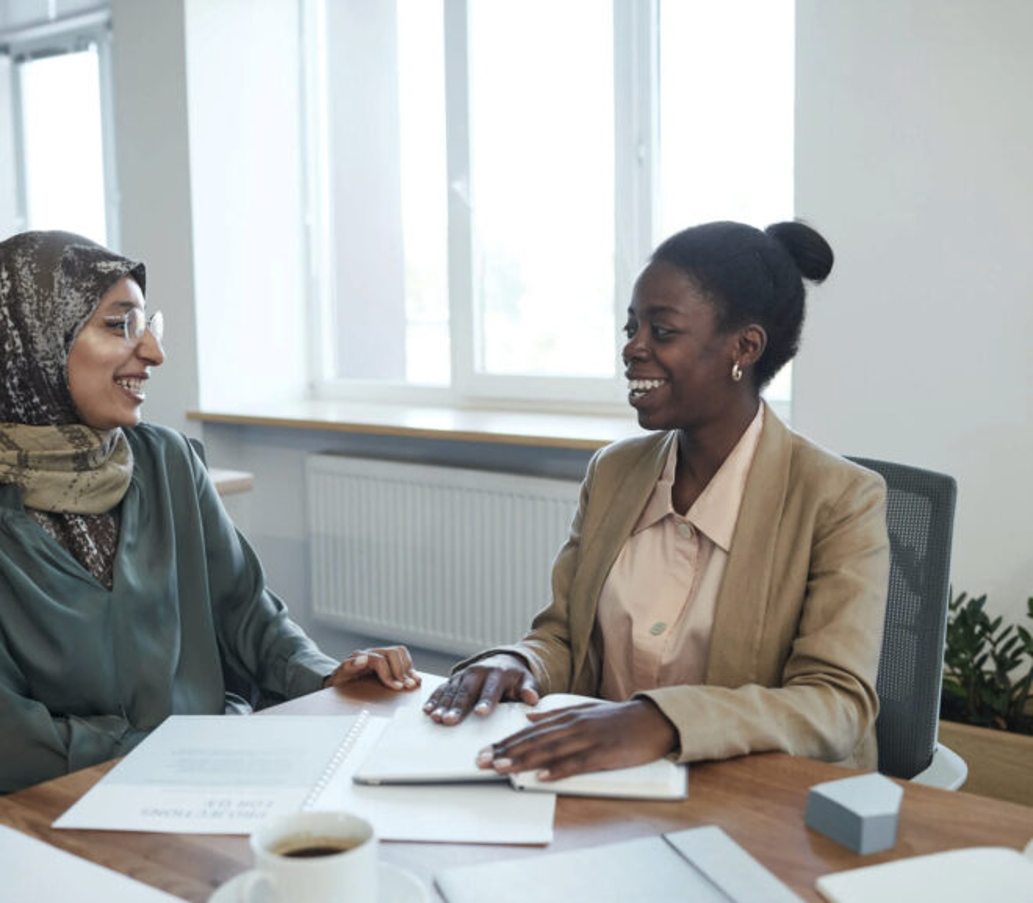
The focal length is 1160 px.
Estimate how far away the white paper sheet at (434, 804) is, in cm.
101.9
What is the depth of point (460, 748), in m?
1.090
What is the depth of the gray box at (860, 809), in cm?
95.4
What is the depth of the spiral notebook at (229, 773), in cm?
110.6
